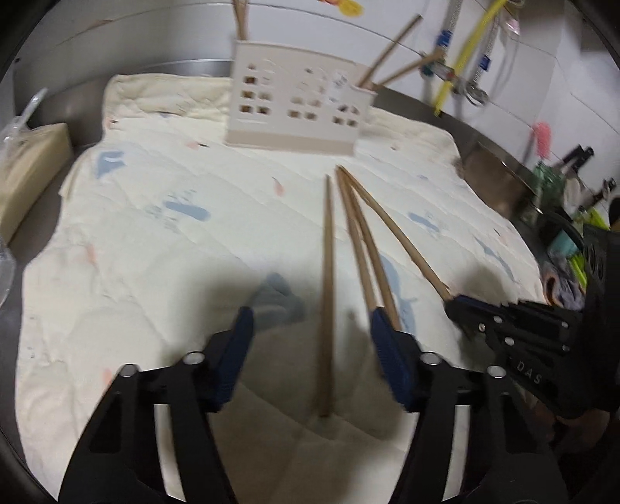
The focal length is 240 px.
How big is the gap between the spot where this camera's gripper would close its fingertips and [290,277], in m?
0.04

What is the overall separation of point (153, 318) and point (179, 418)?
0.306 ft

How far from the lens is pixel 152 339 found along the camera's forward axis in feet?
0.35

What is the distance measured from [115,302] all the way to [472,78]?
0.72m

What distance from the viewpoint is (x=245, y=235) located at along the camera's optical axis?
0.592ft

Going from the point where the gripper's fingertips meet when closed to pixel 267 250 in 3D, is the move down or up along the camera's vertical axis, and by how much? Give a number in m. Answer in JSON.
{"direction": "up", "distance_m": 0.035}

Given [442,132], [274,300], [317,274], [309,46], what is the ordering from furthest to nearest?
[442,132] → [309,46] → [317,274] → [274,300]

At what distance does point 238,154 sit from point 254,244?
15.2 cm

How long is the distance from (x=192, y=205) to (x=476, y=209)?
0.43 metres

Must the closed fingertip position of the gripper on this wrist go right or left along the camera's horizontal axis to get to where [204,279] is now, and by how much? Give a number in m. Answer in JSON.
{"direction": "left", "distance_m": 0.071}

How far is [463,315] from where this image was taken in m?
0.15

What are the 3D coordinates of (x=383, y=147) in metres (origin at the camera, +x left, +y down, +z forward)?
(-0.136, -0.197, 0.412)

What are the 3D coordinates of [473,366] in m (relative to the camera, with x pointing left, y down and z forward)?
(-0.127, 0.092, 0.140)

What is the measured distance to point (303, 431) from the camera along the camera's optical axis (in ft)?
0.32

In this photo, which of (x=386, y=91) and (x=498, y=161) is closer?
(x=498, y=161)

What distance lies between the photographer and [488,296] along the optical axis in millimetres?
200

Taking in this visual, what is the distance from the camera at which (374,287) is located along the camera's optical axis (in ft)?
0.57

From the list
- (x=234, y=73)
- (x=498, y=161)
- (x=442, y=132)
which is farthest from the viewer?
(x=442, y=132)

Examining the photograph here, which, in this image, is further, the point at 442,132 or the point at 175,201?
the point at 442,132

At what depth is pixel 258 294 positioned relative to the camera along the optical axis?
14.8 centimetres

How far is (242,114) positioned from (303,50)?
0.11 meters

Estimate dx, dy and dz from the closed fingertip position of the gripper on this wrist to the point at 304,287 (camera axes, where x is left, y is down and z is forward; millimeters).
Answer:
(5, -9, 30)

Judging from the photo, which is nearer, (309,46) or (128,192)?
(128,192)

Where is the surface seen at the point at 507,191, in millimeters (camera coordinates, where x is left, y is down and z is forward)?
(-377, -114, 337)

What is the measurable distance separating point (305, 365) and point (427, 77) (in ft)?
1.89

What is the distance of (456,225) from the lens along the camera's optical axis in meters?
0.28

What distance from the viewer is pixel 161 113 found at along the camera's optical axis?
26.5cm
